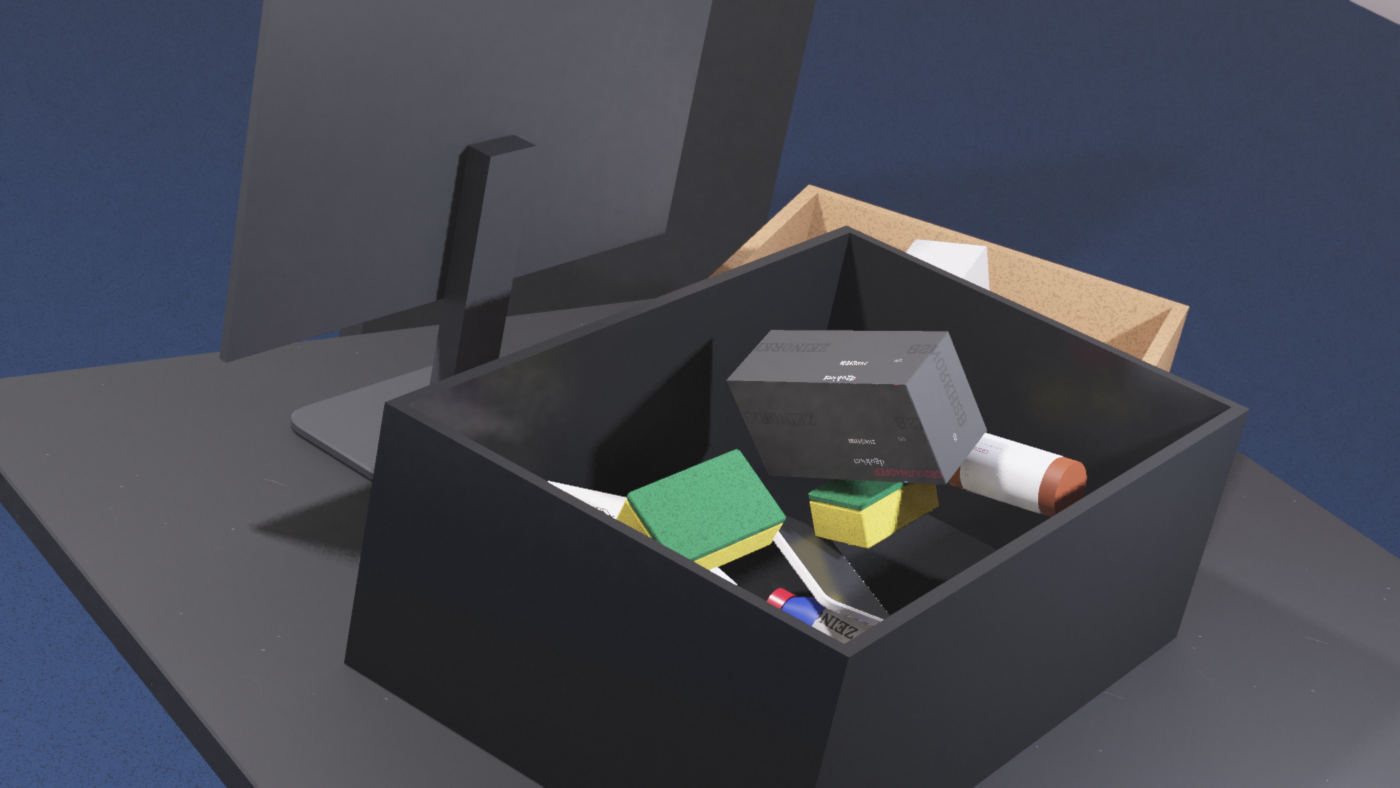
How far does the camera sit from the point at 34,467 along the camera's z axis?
82.60 inches

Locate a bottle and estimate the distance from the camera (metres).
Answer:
(1021,476), 2.037 metres

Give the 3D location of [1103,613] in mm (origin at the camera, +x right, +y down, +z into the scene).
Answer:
(313, 170, 2026)

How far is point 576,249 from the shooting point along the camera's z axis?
2315mm

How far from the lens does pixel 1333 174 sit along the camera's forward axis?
233.25 inches

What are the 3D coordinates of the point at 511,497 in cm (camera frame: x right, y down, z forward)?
(-12.9, 7.1, 178.8)

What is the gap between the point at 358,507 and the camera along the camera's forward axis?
84.27 inches

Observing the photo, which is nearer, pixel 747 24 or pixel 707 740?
pixel 707 740

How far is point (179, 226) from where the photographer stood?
449.1cm

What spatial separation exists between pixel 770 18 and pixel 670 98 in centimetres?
128.7

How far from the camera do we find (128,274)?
4.288 metres

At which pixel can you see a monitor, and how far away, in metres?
[445, 169], 2.125 metres

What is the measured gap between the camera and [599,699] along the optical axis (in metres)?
1.789

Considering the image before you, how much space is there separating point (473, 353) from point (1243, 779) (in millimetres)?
723

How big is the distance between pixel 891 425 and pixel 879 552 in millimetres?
245

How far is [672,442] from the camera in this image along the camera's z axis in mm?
2181

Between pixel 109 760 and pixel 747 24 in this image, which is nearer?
pixel 109 760

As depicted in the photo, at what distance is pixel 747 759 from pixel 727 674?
2.33 inches

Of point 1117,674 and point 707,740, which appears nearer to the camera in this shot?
point 707,740
